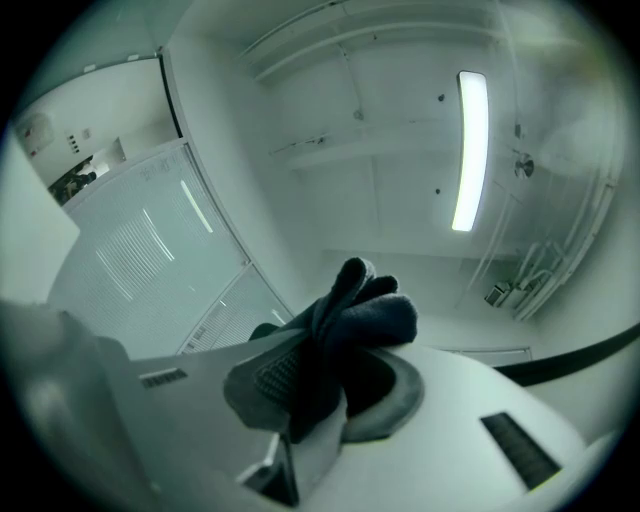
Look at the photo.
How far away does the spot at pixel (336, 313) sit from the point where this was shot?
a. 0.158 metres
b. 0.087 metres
b. 0.087 metres

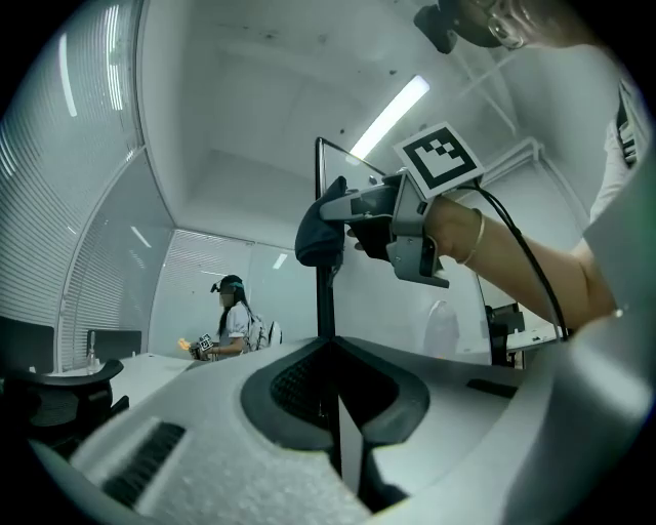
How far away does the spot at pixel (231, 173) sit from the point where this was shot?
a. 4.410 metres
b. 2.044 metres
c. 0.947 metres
b. 2.044 metres

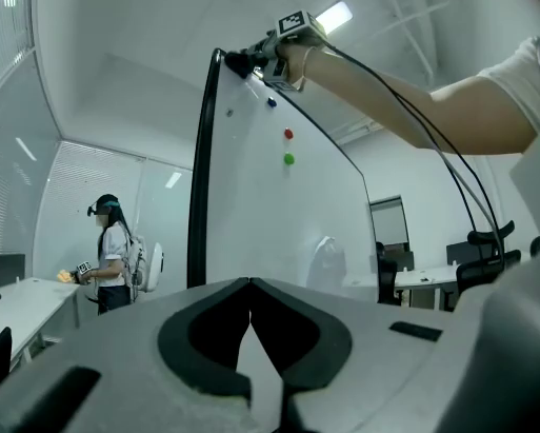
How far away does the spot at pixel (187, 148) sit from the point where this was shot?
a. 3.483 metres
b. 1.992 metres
b. 1.992 metres

